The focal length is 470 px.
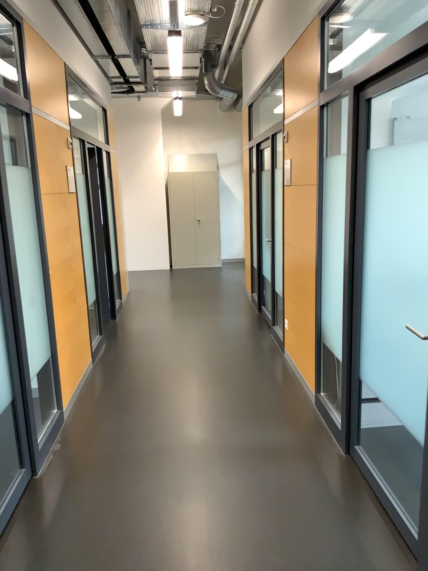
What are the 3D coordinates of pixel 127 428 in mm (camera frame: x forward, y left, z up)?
(3199, 581, -1006)

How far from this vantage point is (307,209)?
141 inches

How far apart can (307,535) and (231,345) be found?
103 inches

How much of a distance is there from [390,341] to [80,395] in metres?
2.48

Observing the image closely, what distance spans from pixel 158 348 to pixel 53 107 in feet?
7.99

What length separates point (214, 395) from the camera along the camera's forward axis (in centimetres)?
367

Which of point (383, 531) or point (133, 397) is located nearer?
point (383, 531)

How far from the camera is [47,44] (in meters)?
3.35

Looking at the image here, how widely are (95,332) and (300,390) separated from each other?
83.5 inches

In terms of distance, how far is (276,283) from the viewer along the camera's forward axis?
4.71 meters

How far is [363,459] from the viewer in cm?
260

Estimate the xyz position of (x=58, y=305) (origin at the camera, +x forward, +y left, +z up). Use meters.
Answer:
(3.26, 1.07, -0.18)

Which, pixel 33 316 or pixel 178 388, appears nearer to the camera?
pixel 33 316

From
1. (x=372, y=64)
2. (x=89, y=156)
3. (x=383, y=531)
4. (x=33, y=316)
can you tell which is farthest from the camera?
(x=89, y=156)

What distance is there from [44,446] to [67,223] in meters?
1.56

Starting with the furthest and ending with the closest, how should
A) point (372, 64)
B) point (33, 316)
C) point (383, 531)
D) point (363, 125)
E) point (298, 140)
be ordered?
point (298, 140) > point (33, 316) > point (363, 125) > point (383, 531) > point (372, 64)

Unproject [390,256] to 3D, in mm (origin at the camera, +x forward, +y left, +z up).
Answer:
(2176, -813, 104)

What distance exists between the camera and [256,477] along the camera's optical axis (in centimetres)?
262

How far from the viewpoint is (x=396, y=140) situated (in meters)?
3.61

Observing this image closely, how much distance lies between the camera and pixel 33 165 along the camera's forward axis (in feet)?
9.67

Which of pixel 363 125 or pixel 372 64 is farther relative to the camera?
pixel 363 125

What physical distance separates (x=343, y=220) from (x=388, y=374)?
2.87 ft

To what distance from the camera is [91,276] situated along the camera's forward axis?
182 inches
